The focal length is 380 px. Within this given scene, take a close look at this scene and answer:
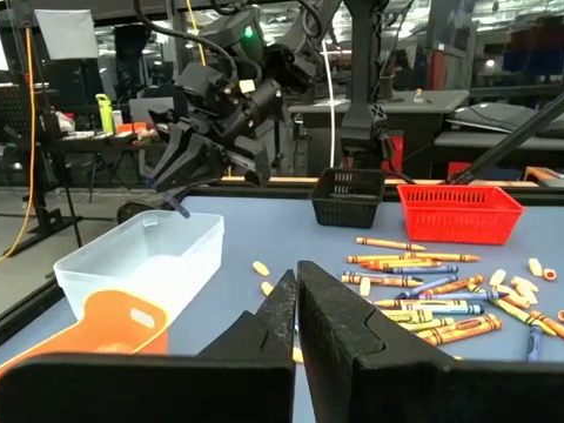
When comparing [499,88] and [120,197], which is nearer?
[499,88]

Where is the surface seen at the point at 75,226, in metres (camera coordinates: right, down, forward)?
(-1.555, 0.110, 2.741)

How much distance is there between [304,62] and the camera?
50.1 centimetres

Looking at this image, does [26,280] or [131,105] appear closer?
[26,280]

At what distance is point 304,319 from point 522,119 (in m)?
1.209

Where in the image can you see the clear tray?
[145, 261]

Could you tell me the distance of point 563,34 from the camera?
2.967 meters

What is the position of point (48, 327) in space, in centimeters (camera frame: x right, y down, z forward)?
(-24.7, 12.3, 38.1)

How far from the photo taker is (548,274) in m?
0.468

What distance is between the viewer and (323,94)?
3.851ft

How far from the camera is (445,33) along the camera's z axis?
2.860 m

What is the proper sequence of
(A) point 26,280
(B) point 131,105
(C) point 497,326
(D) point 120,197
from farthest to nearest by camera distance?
(D) point 120,197 > (B) point 131,105 > (A) point 26,280 > (C) point 497,326

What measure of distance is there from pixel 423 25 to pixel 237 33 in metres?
2.795

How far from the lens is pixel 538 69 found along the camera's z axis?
3.075 metres

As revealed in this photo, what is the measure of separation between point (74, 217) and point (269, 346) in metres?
3.178

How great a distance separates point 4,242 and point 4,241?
0.031 m

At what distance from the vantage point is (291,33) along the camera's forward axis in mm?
537

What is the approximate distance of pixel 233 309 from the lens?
412 mm
